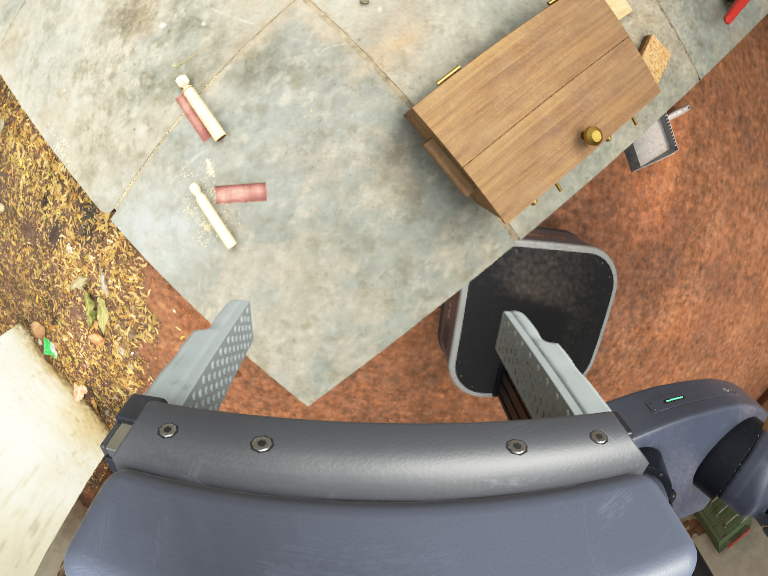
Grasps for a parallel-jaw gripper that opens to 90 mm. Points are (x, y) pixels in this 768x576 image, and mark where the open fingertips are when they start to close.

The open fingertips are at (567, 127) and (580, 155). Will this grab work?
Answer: No

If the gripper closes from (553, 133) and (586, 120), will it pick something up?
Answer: No

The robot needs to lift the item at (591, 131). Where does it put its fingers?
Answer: [[585, 119], [586, 151]]

